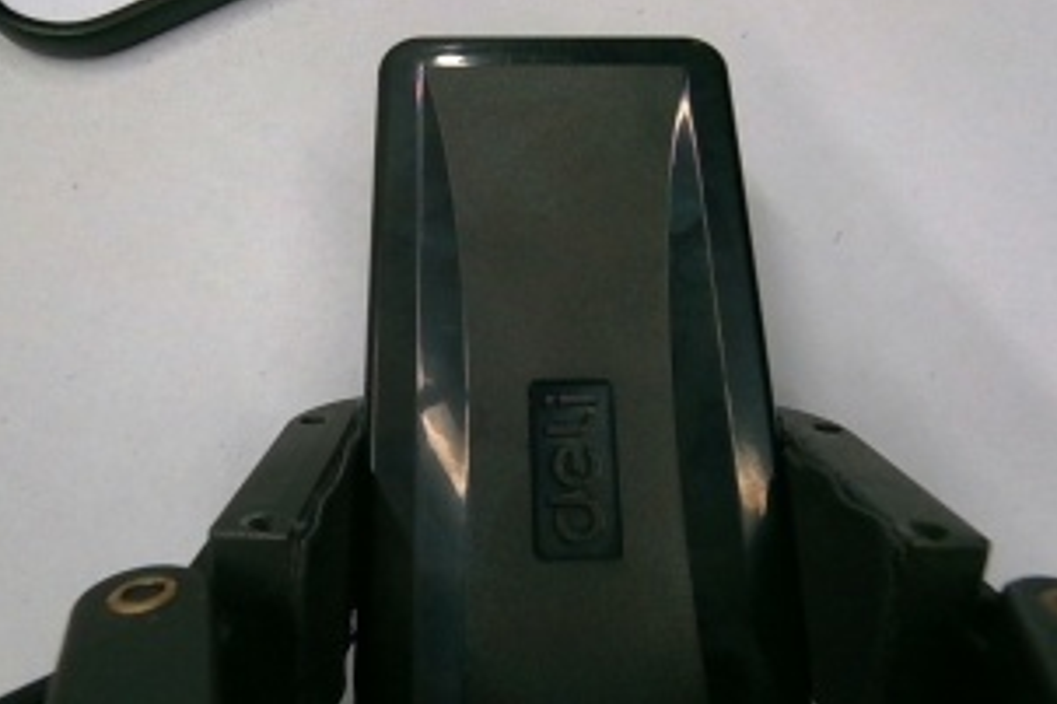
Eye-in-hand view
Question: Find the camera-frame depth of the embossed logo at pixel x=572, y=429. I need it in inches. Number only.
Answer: 3.1

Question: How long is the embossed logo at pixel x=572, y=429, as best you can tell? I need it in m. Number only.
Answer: 0.018

